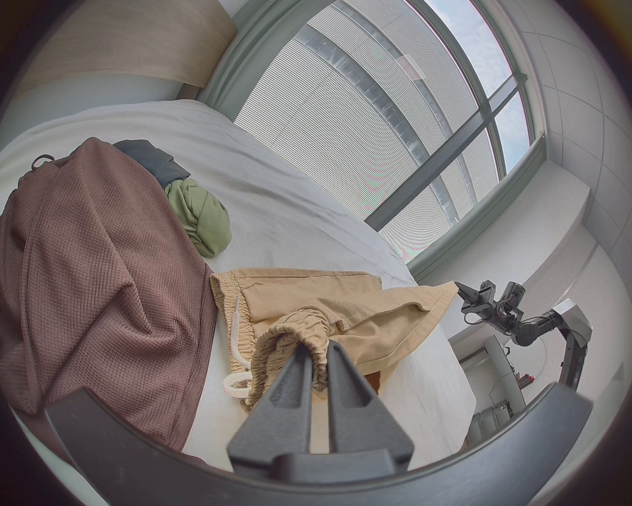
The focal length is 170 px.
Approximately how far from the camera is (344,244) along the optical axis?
0.608m

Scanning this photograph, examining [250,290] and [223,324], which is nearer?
[223,324]

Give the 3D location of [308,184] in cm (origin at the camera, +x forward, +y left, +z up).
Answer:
(88.3, 3.7, 37.8)

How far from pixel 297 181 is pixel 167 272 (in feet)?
2.363

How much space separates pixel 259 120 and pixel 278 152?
24.8 cm

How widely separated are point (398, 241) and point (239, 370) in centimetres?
175.0

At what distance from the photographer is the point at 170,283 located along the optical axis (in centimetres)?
13.5

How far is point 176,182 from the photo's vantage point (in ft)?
0.614

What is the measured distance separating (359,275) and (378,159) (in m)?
1.112

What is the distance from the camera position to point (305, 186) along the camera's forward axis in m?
0.797

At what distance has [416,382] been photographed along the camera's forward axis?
34.2 cm

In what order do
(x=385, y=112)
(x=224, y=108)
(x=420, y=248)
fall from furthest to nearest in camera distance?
(x=420, y=248) > (x=385, y=112) > (x=224, y=108)

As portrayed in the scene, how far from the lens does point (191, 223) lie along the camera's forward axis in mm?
196

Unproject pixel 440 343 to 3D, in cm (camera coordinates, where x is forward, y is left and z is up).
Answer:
(69.7, -64.7, -46.3)

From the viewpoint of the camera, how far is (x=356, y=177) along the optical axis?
1.241 m

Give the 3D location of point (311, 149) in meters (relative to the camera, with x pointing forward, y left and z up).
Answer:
(1.065, 0.027, 0.728)

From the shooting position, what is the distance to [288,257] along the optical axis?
1.122 ft

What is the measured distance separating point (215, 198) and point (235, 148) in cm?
41.3

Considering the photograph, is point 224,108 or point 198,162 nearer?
point 198,162

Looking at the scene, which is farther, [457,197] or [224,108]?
[457,197]

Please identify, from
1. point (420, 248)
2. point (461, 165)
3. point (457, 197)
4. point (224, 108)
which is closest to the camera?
point (224, 108)

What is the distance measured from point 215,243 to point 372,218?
57.25 inches

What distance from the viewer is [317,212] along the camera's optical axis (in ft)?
2.043
